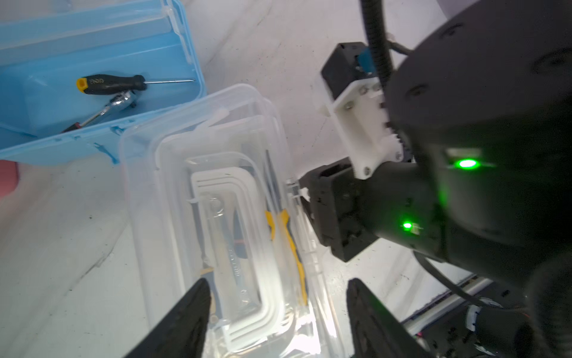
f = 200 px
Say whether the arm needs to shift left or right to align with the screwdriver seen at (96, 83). Left for the screwdriver seen at (96, 83).
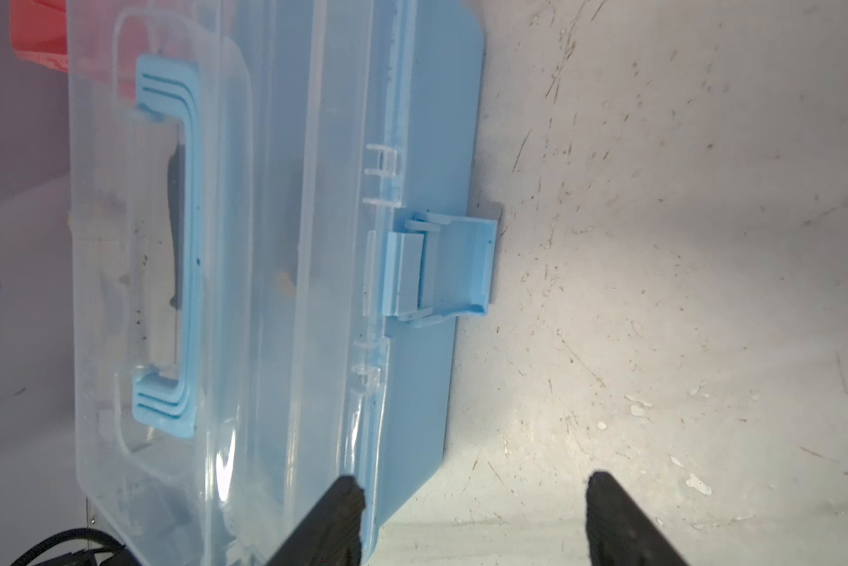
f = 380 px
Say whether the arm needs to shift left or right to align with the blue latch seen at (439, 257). Left for the blue latch seen at (439, 257).
